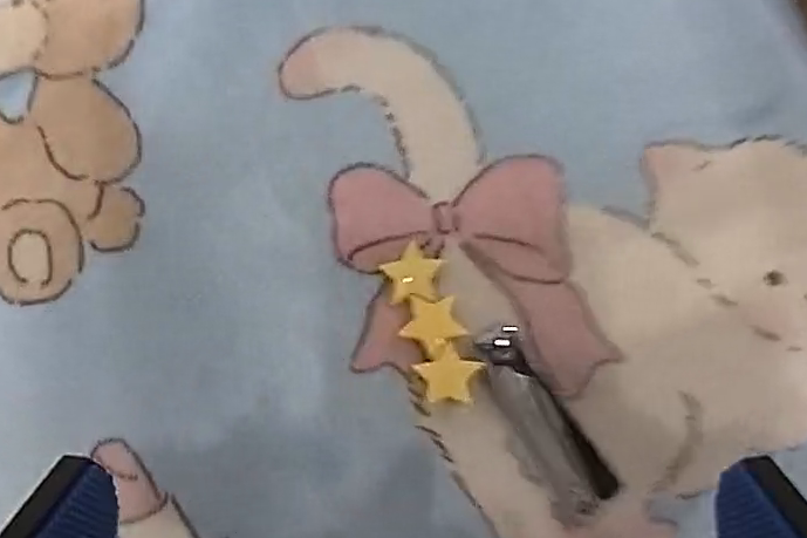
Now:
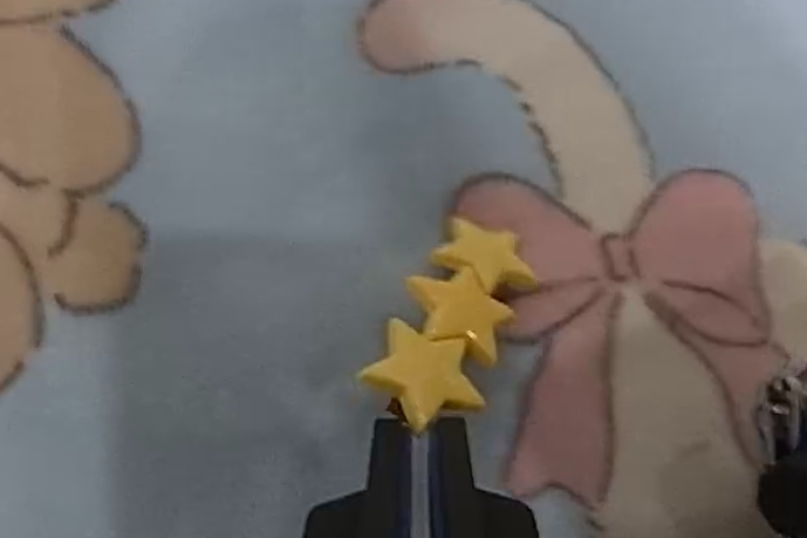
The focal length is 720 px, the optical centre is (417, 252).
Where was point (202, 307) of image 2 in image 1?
[175, 249]
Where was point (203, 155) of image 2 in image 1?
[178, 158]
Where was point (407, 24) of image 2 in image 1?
[311, 64]
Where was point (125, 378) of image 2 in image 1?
[131, 289]
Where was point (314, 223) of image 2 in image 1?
[243, 198]
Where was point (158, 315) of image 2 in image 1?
[150, 253]
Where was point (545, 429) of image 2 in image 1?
[382, 327]
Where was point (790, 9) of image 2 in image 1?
[635, 22]
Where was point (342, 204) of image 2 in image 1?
[261, 186]
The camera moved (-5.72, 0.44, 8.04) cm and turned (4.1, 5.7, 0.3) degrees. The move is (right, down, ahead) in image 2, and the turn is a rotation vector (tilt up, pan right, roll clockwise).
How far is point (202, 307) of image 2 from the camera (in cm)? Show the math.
Match in image 1: (175, 249)
Lens distortion: too large to triangulate
Depth by eye ≈ 12.5 cm
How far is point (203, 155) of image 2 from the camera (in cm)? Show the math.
Match in image 1: (178, 158)
Lens distortion: too large to triangulate
Depth by eye ≈ 13.4 cm
